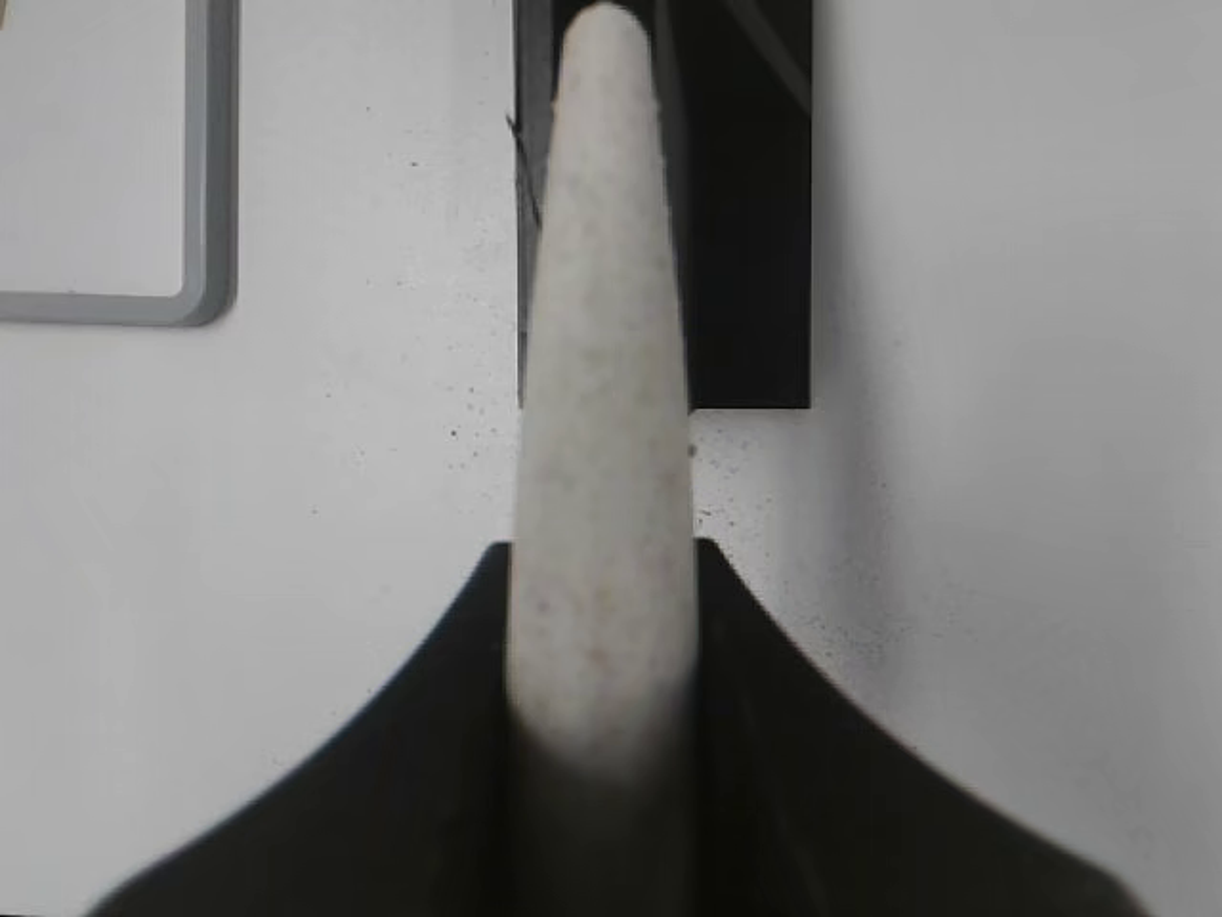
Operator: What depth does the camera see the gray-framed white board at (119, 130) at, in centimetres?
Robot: about 27 cm
